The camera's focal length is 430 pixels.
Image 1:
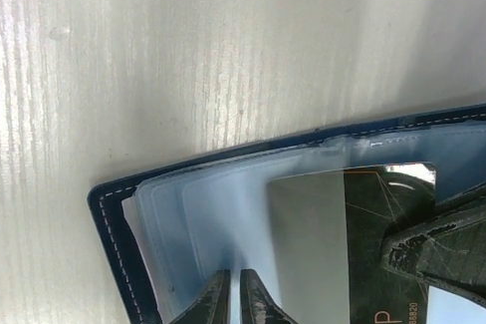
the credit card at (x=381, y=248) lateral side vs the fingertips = Right.
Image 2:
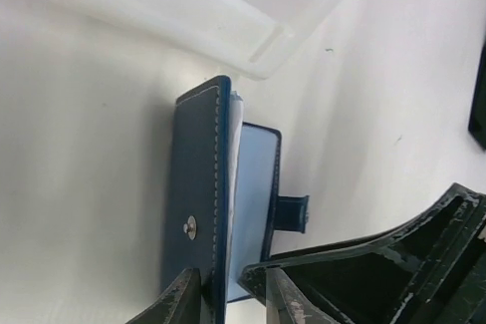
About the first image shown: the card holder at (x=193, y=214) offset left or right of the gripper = Left by 12mm.
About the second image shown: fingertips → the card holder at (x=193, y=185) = 39mm.
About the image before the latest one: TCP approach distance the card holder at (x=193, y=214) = 9mm.
